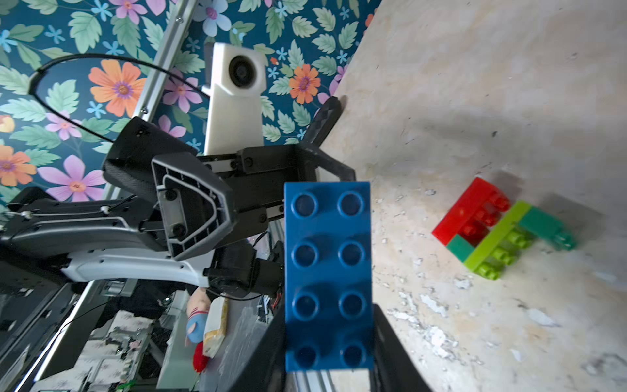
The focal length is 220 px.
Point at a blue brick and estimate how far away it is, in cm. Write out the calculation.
Position in the image: (327, 271)
Edges: (284, 277), (371, 275)
Span in pixels = sqrt((371 - 284)^2 + (277 - 275)^2) = 87 px
True span: about 3.1 cm
Distance from the camera = focal length * true span / span in pixels = 220 * 3.1 / 87 = 7.8 cm
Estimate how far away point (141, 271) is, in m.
0.345
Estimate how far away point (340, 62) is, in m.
0.675
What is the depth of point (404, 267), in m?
0.257
